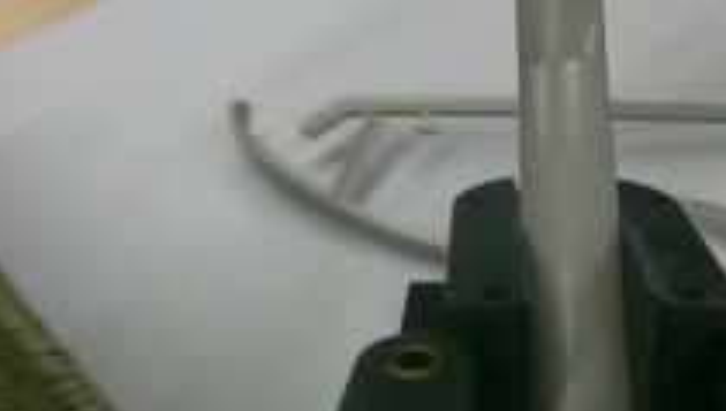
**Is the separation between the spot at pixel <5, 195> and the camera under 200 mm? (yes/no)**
No.

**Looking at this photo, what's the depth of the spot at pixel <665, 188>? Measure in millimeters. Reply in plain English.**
The camera sees the spot at pixel <665, 188> at a depth of 349 mm.

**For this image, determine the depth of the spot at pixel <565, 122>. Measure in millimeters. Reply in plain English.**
The spot at pixel <565, 122> lies at roughly 110 mm from the camera.

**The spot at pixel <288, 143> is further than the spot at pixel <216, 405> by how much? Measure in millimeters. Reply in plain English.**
Along the optical axis, the spot at pixel <288, 143> is offset behind the spot at pixel <216, 405> by 82 mm.

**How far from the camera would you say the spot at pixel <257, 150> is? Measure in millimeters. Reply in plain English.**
The camera's distance to the spot at pixel <257, 150> comes out to 367 mm.

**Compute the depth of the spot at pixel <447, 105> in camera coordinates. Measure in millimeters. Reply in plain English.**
The depth of the spot at pixel <447, 105> is 360 mm.

